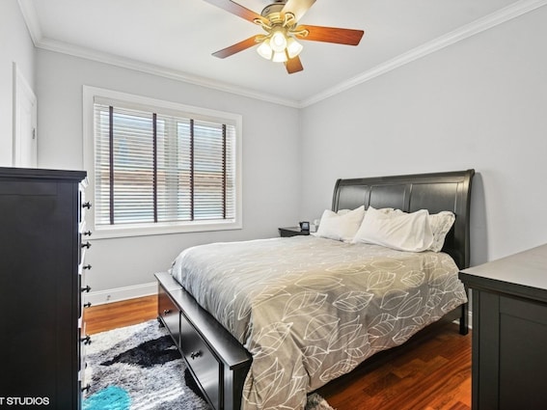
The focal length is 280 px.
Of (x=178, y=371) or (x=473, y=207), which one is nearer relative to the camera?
(x=178, y=371)

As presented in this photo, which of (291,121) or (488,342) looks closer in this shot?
(488,342)

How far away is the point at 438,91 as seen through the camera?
2.89m

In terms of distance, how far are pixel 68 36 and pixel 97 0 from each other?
797 millimetres

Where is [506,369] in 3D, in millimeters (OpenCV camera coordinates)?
(685, 480, 819)

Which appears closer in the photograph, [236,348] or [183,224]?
[236,348]

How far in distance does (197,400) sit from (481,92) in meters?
3.33

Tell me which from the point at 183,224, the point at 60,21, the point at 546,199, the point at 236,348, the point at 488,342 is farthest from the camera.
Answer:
the point at 183,224

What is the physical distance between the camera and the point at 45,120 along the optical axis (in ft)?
9.62

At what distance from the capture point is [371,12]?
2.40 metres

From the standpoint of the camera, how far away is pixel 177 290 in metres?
2.28

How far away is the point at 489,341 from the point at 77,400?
155 cm

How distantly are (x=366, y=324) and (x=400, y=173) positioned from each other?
2.10 meters

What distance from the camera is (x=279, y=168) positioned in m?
4.57

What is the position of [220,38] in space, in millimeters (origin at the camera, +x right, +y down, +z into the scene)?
(-525, -1665, 2833)

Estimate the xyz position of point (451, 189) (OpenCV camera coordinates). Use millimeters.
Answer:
(1698, -148, 2677)

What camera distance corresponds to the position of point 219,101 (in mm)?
3970

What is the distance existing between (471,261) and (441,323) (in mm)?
764

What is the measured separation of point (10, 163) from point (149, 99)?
173cm

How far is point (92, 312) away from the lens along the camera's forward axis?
2.99 metres

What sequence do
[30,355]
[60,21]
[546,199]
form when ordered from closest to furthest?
[30,355] → [546,199] → [60,21]

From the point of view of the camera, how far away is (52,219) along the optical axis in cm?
109

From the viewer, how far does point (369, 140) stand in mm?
3619
